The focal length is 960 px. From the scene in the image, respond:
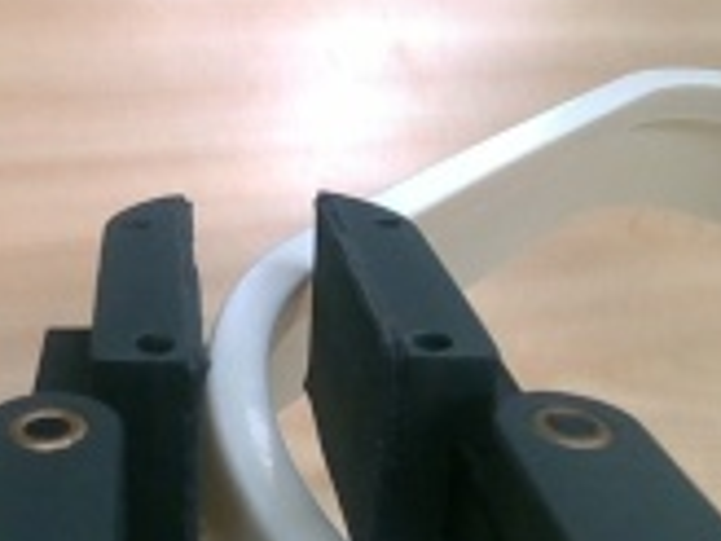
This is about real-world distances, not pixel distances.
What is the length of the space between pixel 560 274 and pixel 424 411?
0.239m

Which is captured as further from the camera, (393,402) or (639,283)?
(639,283)

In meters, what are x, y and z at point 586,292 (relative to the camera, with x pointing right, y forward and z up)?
(0.066, 0.312, -0.006)

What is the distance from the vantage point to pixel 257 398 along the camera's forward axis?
0.093m

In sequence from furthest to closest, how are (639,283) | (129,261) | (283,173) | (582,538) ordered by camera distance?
(639,283)
(283,173)
(129,261)
(582,538)

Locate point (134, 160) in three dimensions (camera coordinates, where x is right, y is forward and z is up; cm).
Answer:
(-6.9, 28.1, 3.3)

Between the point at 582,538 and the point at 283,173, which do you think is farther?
the point at 283,173

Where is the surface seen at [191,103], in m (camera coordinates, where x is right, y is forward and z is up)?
(-0.056, 0.309, 0.055)

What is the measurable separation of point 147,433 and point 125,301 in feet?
0.043

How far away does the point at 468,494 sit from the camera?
0.080 metres

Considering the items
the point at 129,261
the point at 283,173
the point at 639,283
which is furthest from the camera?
the point at 639,283

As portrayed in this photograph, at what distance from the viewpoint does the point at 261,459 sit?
0.285ft

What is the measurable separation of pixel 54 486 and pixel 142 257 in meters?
0.034

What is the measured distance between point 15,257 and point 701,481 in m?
0.189

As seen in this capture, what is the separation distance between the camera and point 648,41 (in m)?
0.441

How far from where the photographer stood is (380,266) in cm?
9.3

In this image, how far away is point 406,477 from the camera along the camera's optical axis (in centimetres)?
8.2

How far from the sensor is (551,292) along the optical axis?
306 millimetres

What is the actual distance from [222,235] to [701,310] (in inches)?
6.04

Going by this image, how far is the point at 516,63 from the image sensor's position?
0.392 m

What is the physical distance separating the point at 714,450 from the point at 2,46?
0.797ft

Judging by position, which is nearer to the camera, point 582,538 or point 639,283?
point 582,538

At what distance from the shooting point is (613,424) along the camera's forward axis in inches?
3.05
